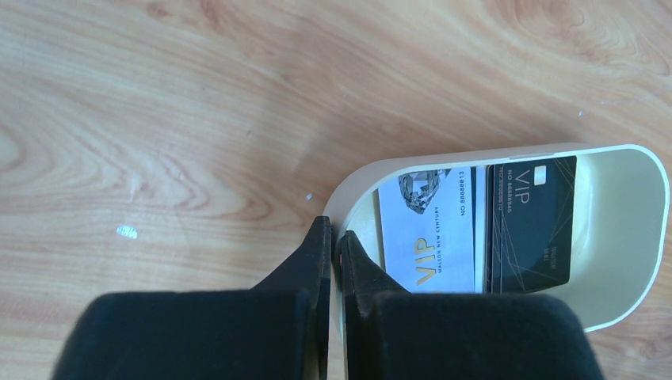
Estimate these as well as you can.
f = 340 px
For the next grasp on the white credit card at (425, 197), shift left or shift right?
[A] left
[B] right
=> [B] right
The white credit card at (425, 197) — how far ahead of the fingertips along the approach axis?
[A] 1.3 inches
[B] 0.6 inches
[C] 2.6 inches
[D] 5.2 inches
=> [A] 1.3 inches
